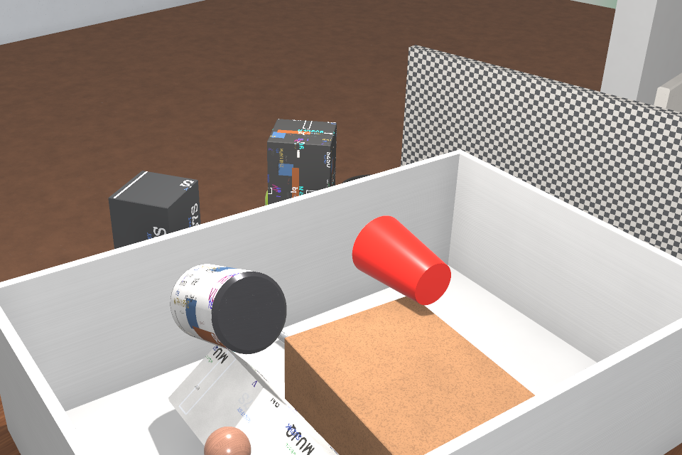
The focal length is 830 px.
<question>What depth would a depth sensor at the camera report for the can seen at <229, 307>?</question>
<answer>725 mm</answer>
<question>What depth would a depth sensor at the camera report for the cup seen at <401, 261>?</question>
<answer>876 mm</answer>
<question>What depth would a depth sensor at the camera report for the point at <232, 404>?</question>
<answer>758 mm</answer>
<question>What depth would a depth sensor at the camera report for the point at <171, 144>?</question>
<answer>3186 mm</answer>
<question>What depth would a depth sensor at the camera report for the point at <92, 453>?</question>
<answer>814 mm</answer>
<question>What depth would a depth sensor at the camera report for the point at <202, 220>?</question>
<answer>2667 mm</answer>
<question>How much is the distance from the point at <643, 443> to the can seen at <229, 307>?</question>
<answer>416 mm</answer>
